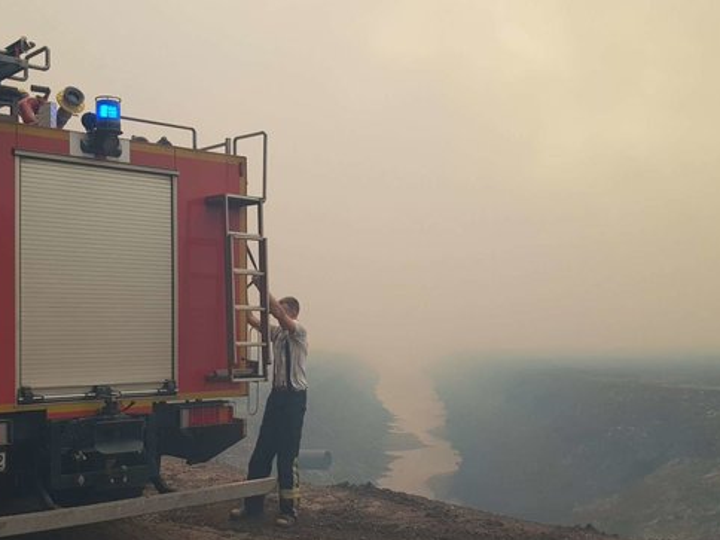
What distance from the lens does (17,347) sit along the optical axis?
5.68 metres

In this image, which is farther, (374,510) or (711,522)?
(711,522)

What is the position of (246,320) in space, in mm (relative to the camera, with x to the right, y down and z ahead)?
(-1009, 449, 7059)

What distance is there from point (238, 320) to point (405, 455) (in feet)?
176

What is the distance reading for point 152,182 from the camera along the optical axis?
652cm

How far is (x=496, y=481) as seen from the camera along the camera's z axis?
4713 cm

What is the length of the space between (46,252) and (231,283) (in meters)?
1.58

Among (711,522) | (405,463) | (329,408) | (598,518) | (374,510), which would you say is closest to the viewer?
(374,510)

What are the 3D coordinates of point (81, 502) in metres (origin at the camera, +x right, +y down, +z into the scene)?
(-2.22, 1.85, 6.22)

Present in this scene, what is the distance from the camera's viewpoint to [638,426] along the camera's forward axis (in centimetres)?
4851

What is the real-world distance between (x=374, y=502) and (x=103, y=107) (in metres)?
5.33

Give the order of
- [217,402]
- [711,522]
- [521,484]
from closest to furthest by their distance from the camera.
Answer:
1. [217,402]
2. [711,522]
3. [521,484]

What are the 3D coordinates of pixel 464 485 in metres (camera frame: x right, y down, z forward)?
(5.98, 12.35, 46.03)

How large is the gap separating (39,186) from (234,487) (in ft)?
9.37

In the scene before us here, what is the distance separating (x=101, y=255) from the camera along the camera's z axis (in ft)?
20.3

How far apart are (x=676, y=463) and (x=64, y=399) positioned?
37329 mm

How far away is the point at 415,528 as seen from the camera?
7947 mm

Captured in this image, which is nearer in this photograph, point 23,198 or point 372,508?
point 23,198

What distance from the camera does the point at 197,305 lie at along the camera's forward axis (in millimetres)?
6740

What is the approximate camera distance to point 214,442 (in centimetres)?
709

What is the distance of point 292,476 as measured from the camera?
26.0ft

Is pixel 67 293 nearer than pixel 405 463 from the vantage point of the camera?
Yes

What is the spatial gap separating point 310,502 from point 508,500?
118 ft
